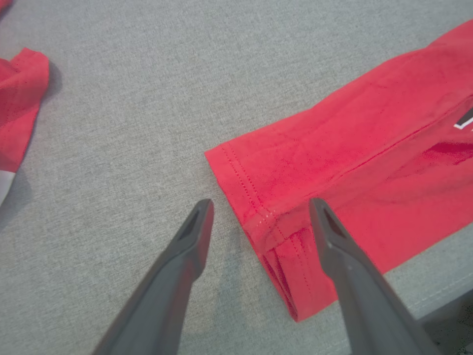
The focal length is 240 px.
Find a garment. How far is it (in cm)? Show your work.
Pixel: (452, 127)
Edges: (385, 62), (466, 224)
Size in the image = √((466 − 385)² + (224 − 62)²) = 181 px
Physical size ≈ 13.1 cm
Depth = focal length × physical size / size in the image = 240 × 13.1 / 181 = 17.4 cm
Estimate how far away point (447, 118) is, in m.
0.166
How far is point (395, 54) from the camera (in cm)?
19.8
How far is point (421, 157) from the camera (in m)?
0.173
